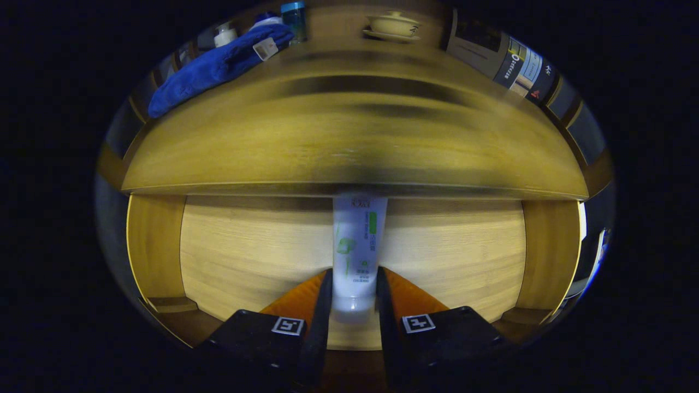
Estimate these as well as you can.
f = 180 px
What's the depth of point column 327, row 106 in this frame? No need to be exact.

9 cm.

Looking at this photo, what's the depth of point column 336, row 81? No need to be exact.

That's 10 cm.

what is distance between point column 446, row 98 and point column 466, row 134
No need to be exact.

Close to 4 cm.

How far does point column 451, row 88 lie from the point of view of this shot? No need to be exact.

Estimated at 10 cm.

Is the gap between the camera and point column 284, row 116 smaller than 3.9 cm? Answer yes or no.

No.

